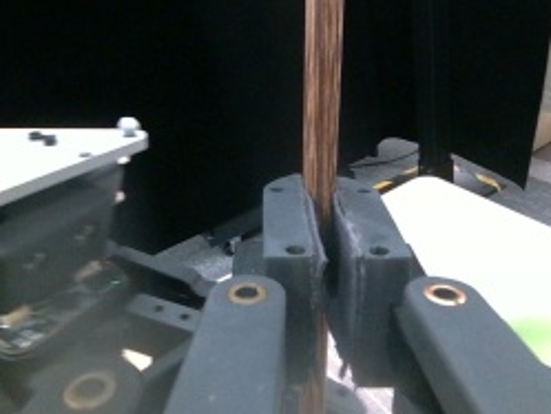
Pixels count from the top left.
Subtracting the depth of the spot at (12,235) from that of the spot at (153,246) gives 1.3 m.
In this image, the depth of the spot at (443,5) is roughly 1.4 m.
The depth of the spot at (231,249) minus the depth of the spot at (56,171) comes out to 1.4 m.
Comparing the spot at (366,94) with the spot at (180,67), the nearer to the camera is the spot at (180,67).
